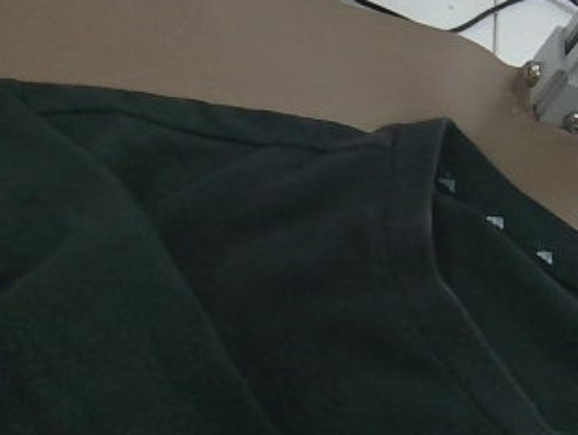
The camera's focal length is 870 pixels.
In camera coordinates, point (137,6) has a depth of 12 in.
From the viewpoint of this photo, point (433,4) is 22 in away.
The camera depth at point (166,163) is 10 in.
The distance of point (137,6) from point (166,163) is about 3 in.
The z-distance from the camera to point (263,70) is 12 in.
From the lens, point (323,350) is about 9 in away.
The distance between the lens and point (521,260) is 11 in.
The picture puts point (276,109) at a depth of 12 in.
